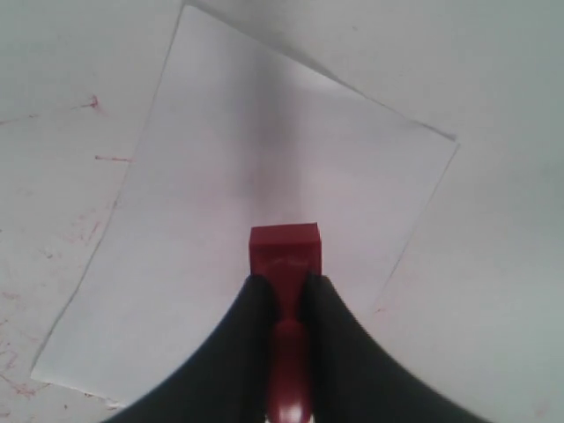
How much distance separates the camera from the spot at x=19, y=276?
~15.8 centimeters
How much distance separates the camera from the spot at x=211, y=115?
~15.3 centimeters
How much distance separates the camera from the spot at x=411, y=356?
~17.2 centimeters
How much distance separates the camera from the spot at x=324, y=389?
~7.9 centimeters
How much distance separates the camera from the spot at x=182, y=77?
~15.1 centimeters
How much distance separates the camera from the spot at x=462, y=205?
~16.2 centimeters
